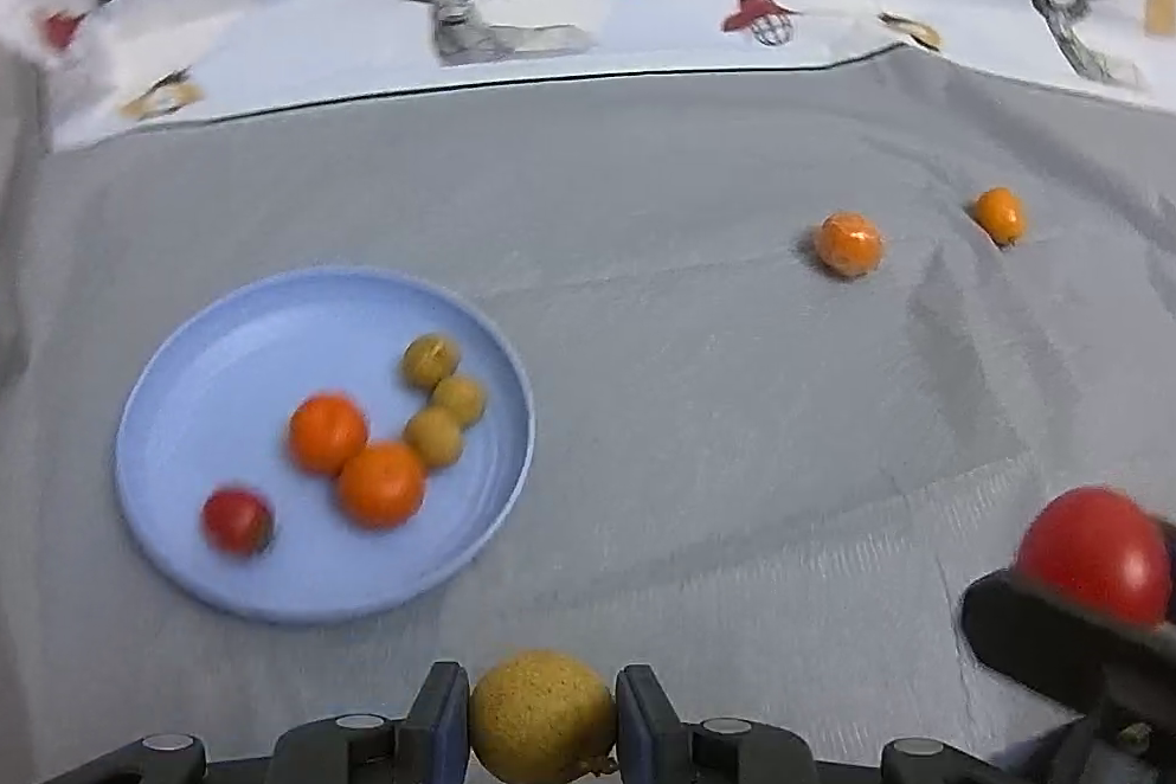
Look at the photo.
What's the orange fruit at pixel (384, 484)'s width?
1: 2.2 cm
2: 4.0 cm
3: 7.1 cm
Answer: 2
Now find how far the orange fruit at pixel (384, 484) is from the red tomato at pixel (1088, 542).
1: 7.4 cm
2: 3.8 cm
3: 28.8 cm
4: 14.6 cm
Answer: 3
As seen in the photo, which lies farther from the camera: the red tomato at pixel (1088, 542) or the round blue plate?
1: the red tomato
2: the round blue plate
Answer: 2
